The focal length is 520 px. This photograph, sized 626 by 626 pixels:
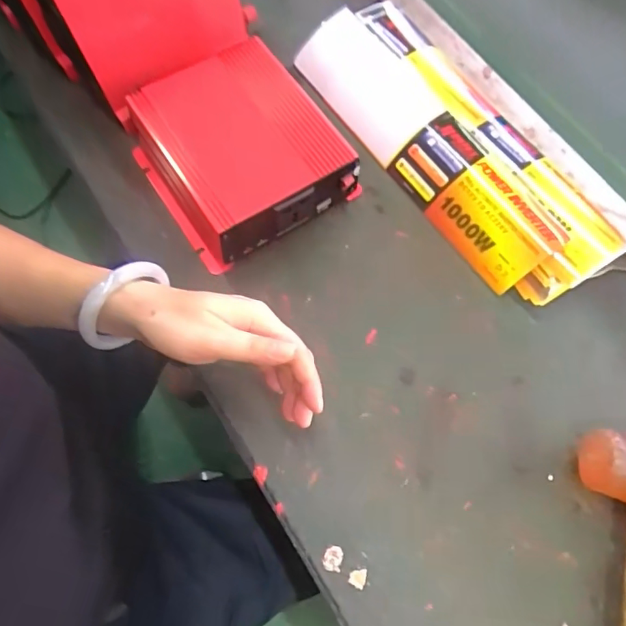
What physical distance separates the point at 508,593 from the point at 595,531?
85 millimetres

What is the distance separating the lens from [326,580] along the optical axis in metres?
0.39

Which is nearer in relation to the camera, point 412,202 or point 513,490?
point 513,490

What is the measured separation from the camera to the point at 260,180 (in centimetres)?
45.4

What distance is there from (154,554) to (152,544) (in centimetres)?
1.0

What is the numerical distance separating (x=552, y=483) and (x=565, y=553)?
51mm

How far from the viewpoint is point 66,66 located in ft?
1.65

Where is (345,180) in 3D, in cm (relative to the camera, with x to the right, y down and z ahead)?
(2.8, -11.4, 44.5)

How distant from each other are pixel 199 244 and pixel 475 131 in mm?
282

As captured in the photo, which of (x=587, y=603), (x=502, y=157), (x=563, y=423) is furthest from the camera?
(x=502, y=157)

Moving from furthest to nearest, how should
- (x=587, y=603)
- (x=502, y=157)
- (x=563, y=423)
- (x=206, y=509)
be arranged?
1. (x=206, y=509)
2. (x=502, y=157)
3. (x=563, y=423)
4. (x=587, y=603)

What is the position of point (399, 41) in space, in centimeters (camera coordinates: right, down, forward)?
(8.5, -26.9, 51.2)

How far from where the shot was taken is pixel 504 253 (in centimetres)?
46.3

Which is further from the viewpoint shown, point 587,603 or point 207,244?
point 207,244

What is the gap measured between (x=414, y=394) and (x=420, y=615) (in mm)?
165

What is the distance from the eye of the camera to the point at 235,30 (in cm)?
48.8

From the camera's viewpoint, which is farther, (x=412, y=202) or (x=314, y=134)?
(x=412, y=202)

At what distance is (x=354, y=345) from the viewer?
0.46 metres

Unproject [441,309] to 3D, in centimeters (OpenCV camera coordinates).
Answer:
(11.7, -0.3, 47.0)

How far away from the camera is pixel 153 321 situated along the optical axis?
33.4 centimetres

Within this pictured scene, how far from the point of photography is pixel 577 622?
0.38m

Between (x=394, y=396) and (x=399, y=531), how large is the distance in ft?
0.35

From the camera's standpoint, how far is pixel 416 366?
45.2 cm
